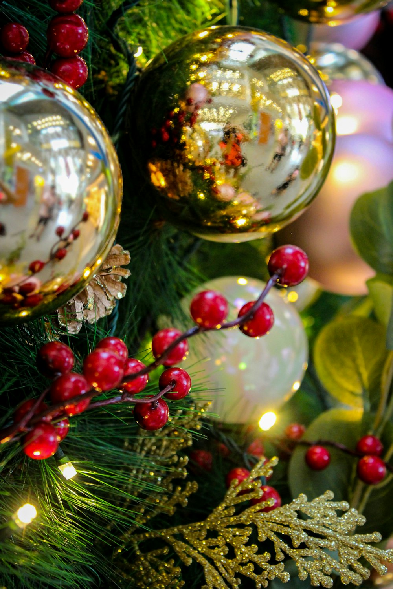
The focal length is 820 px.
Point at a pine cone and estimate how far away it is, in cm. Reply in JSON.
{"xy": [97, 293], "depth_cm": 37.1}
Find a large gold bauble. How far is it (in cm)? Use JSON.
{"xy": [232, 132], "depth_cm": 36.2}
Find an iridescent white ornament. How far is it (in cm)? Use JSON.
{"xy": [248, 357], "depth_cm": 48.7}
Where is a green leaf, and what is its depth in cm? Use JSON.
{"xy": [350, 359], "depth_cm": 51.4}
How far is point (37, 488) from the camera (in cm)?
34.6
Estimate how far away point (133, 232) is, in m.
0.449
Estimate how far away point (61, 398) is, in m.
0.288
